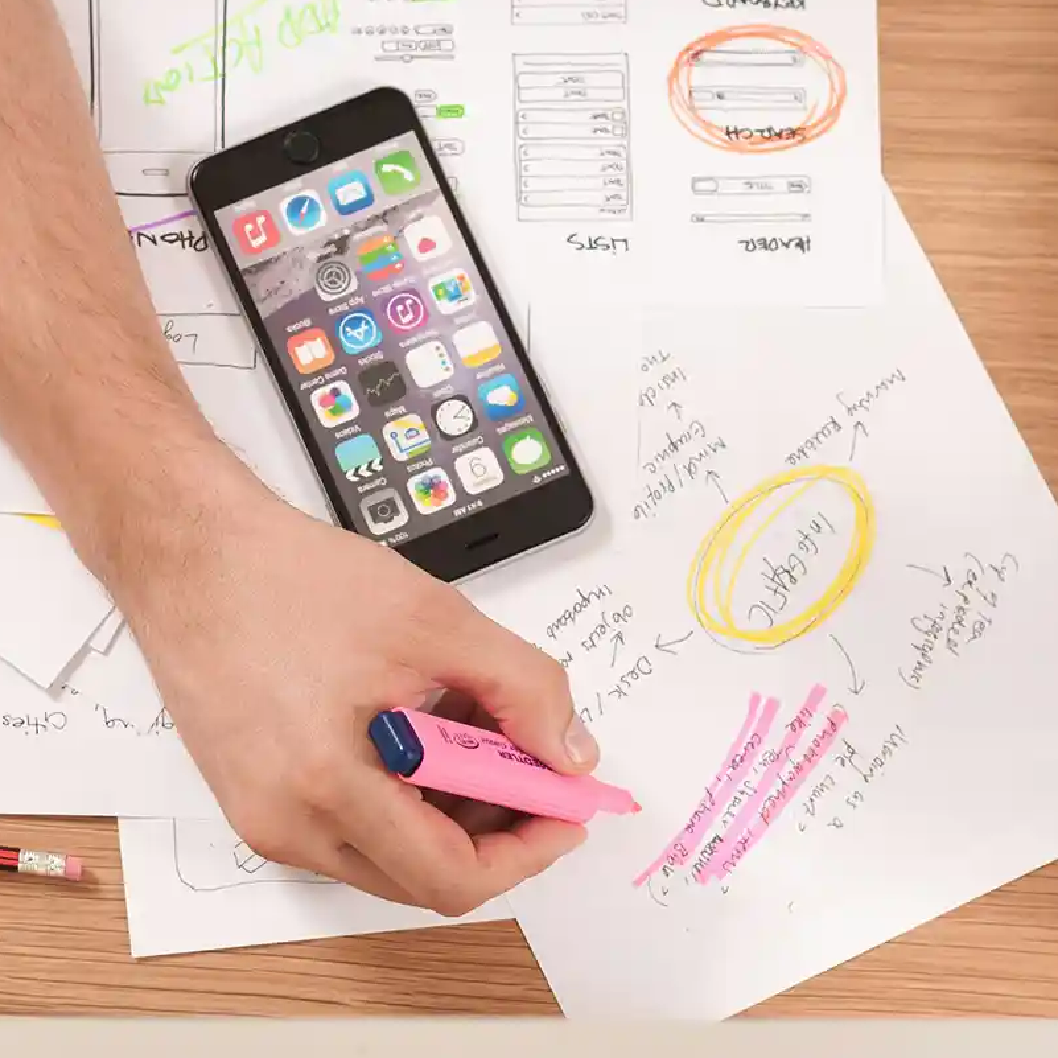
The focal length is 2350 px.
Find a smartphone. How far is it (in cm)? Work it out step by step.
Position in the image: (388, 337)
Edge pixels: (278, 128), (505, 555)
Size in the image = √((505 - 278)² + (555 - 128)²) = 484 px
Physical size ≈ 14.7 cm
Depth = focal length × physical size / size in the image = 2350 × 14.7 / 484 = 71.4 cm
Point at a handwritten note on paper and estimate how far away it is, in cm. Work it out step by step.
Position in the image: (820, 654)
Edge pixels: (782, 989), (896, 219)
Size in the image = √((896 - 782)² + (989 - 219)²) = 778 px
Physical size ≈ 23.2 cm
Depth = focal length × physical size / size in the image = 2350 × 23.2 / 778 = 70.1 cm
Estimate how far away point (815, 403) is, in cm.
71.5
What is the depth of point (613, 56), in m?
0.736
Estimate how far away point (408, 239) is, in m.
0.720
